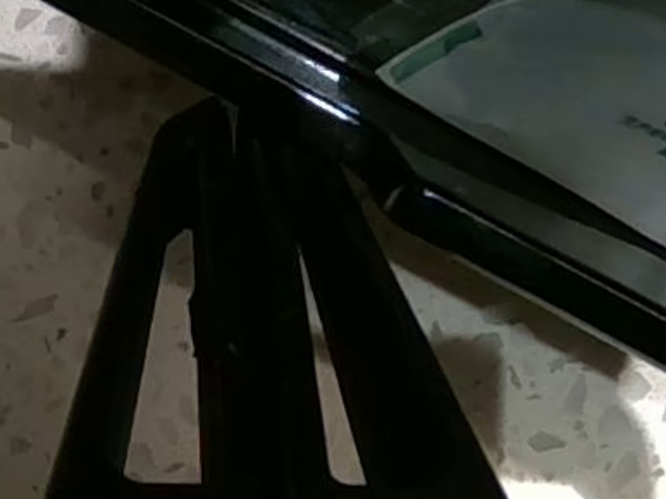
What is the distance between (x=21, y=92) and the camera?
0.486ft

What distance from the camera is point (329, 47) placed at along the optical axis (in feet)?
0.389

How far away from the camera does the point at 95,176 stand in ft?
0.497

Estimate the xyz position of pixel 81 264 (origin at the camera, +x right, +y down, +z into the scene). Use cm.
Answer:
(-3.6, 0.2, 15.6)

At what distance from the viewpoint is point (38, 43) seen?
14.6 centimetres

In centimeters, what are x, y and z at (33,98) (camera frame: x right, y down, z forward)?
(-4.1, -2.1, 14.8)

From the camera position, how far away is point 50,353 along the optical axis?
0.524 feet

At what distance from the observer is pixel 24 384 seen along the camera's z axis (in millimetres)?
161

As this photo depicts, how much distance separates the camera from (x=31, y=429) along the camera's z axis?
163 millimetres

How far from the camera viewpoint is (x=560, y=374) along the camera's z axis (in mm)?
164

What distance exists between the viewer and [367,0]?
11.8 centimetres
